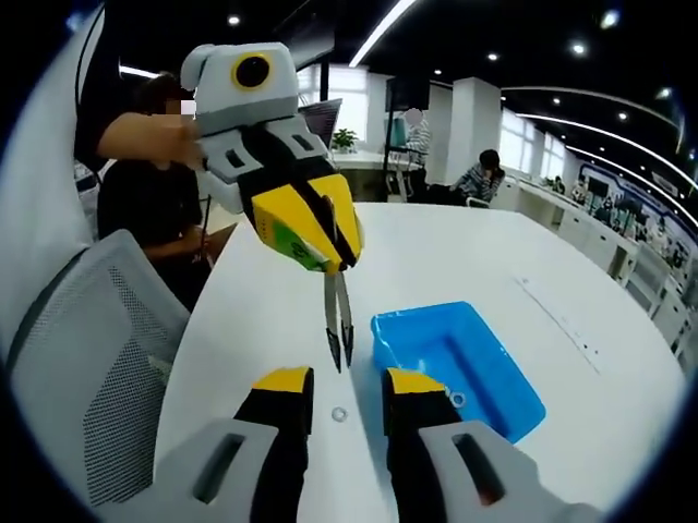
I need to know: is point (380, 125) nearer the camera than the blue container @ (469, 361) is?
No.
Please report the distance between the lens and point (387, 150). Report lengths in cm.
The camera is 170.4 centimetres from point (387, 150).
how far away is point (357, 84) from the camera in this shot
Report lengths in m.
Depth: 3.397 metres.
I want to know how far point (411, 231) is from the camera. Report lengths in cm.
It's roughly 54.7 centimetres from the lens.
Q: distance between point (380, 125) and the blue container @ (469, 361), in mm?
It's about 4592 millimetres.
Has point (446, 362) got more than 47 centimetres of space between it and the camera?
No.
